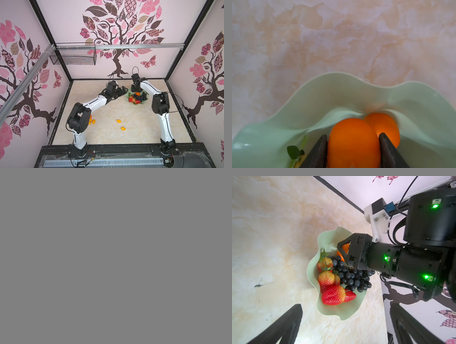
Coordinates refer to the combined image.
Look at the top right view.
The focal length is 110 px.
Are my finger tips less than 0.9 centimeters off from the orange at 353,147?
No.
